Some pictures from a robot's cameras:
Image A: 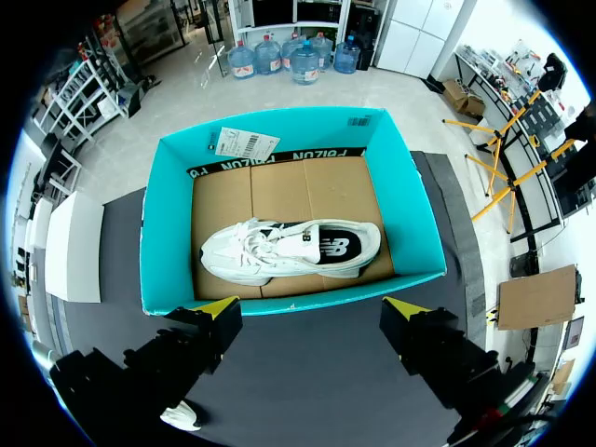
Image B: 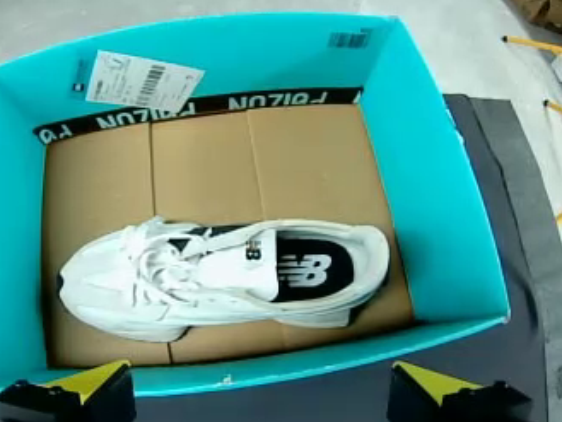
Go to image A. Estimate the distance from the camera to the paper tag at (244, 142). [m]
0.313
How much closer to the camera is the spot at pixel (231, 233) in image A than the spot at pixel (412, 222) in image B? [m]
0.050
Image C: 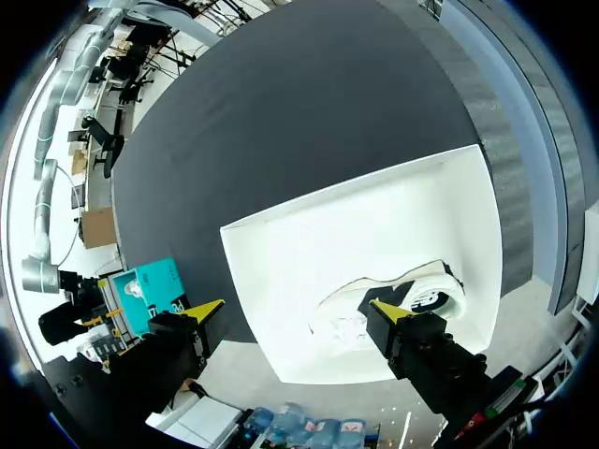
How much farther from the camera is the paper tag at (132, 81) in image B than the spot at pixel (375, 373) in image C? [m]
0.089
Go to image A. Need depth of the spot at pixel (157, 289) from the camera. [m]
0.207
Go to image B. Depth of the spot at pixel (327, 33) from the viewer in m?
0.308
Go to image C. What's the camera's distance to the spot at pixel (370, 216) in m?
0.337
